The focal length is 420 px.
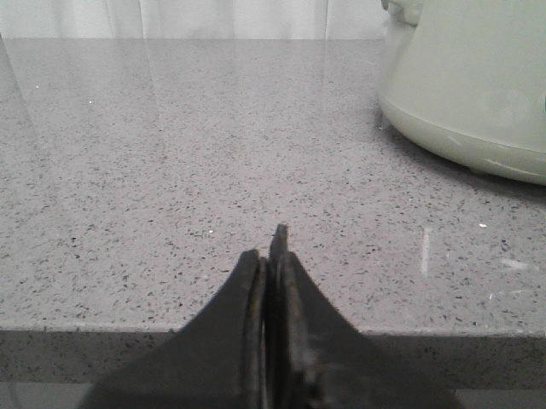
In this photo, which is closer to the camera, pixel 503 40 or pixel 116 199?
pixel 503 40

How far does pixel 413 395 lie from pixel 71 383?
0.623ft

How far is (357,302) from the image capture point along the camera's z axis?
0.638 feet

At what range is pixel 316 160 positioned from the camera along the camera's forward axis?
32.4 cm

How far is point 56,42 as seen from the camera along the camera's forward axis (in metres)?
0.738

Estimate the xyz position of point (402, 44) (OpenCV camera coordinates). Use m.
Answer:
(0.092, -0.101, 0.303)

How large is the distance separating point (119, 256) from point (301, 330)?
0.175 meters

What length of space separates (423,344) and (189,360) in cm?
14.6

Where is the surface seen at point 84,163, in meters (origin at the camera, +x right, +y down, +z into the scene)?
(-0.145, -0.017, 0.324)

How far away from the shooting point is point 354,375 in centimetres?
6.0

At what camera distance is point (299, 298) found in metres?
0.089

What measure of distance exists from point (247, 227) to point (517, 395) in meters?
0.155

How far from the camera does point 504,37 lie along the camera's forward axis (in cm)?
23.6

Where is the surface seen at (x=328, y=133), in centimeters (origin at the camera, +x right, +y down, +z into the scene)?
(4.8, -4.7, 37.3)

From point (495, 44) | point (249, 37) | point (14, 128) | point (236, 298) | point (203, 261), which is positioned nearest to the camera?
point (236, 298)

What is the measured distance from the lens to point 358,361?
2.54 inches

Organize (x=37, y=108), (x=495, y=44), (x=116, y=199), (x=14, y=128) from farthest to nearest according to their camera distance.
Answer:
(x=37, y=108) → (x=14, y=128) → (x=116, y=199) → (x=495, y=44)

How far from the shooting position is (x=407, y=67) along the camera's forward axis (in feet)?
0.977

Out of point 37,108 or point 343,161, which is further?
point 37,108

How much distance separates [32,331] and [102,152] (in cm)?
18.3

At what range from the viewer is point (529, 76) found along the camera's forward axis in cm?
23.4

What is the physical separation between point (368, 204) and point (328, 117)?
0.523ft

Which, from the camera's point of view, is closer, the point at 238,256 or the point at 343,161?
the point at 238,256
